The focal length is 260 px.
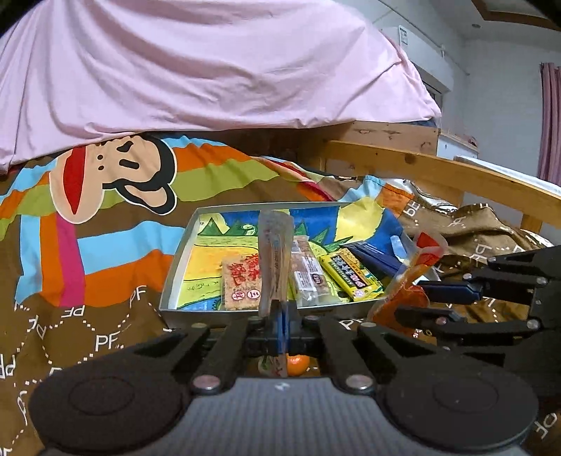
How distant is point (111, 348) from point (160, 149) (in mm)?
453

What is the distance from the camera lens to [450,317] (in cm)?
13.2

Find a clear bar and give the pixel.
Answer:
[308, 277]

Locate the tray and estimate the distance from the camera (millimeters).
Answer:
(179, 260), 355 millimeters

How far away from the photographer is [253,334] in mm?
98

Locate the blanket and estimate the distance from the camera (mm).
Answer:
(105, 245), 341 mm

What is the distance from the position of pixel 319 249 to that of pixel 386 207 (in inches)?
7.29

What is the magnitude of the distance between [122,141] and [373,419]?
25.77 inches

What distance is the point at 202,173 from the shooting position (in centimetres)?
51.6

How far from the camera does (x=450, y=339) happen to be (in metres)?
0.117

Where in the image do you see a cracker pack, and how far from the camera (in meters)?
(240,282), 0.322 meters

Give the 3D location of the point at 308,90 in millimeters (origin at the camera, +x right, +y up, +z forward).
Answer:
(68, 422, 630)

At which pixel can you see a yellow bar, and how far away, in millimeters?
(352,277), 340 millimeters

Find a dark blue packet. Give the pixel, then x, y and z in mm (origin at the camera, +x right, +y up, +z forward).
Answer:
[377, 258], at (135, -22, 360)

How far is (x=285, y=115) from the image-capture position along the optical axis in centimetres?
63.9

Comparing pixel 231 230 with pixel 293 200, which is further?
pixel 293 200

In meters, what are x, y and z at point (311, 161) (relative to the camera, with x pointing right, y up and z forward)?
(0.091, 0.267, 0.816)

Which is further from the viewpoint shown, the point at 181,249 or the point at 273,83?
the point at 273,83

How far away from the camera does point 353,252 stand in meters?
0.392

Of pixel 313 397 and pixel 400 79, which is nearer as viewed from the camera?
pixel 313 397

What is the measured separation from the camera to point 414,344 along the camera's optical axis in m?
0.079

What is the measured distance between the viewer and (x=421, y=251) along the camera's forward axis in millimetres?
179

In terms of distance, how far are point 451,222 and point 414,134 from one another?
26.9cm
